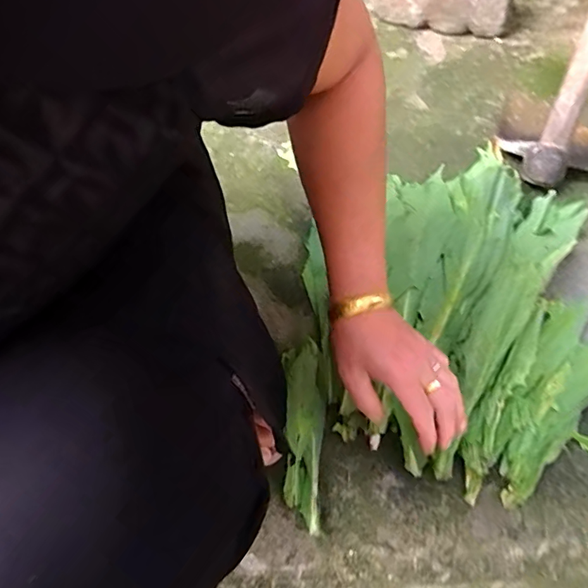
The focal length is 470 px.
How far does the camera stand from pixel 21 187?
16.9 cm

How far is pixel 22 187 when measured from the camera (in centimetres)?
16.9

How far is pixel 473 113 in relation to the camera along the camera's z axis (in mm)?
863

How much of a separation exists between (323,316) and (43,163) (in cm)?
49.4

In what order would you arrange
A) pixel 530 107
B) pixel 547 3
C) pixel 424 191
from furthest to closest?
pixel 547 3
pixel 530 107
pixel 424 191

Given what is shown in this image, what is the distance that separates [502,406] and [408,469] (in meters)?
0.129

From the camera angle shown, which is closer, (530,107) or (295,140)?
(295,140)

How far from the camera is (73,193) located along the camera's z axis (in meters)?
0.179

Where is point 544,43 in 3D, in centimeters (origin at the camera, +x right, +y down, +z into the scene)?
(51.6, -51.4, 96.2)

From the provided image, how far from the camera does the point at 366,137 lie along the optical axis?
38.0 cm

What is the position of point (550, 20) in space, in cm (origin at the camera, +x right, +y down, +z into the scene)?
(55.6, -59.2, 101.3)

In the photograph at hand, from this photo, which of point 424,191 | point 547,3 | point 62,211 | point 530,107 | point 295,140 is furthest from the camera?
point 547,3

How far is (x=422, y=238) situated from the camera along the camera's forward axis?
0.610 meters

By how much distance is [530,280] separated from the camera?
0.541 metres

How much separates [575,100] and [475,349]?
40.3 cm

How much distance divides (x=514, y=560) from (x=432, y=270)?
1.107 ft

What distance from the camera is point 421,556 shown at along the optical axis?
50.3 centimetres

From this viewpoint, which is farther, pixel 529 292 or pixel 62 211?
pixel 529 292

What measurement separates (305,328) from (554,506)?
0.357 m

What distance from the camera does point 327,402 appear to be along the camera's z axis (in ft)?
1.897

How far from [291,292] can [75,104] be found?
528 millimetres

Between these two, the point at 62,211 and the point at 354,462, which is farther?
the point at 354,462

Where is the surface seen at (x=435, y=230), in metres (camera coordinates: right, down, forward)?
(0.186, -0.083, 0.612)
